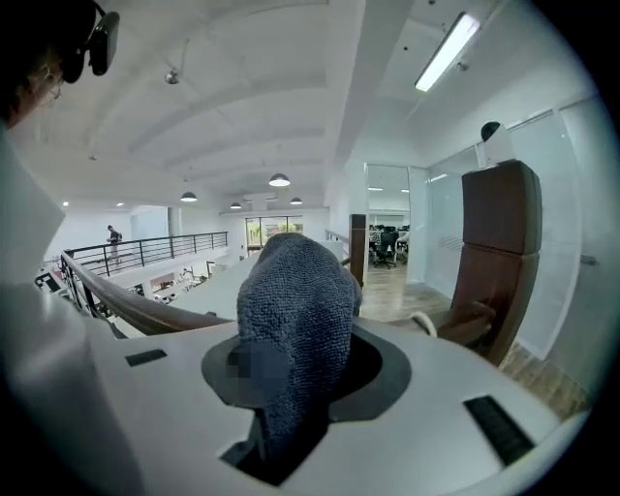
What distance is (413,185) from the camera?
2.329 meters

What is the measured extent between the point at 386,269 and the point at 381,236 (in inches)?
34.05

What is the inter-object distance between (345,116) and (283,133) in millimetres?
2560

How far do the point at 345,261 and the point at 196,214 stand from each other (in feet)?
22.907

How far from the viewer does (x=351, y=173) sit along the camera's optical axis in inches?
94.09

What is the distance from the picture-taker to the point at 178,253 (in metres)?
4.861

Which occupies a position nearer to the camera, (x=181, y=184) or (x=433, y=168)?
(x=433, y=168)

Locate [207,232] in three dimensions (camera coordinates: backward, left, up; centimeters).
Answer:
(-639.9, 496.1, 53.3)

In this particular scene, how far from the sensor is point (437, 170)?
76.51 inches

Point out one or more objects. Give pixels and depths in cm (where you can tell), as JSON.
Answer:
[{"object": "post", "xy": [357, 247], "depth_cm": 145.6}, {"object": "rail", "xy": [127, 304]}, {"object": "cloth", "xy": [290, 282]}]

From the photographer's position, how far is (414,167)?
2.262 metres

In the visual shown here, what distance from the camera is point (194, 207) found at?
5.471 metres

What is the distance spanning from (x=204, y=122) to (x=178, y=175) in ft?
8.866

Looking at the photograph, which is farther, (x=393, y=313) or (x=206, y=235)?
(x=206, y=235)

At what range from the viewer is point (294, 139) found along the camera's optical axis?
3189mm

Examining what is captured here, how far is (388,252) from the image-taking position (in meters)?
3.618

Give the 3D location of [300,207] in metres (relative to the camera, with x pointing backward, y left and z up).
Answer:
(-7.130, 0.377, 1.788)

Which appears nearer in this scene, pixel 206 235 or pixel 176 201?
pixel 176 201
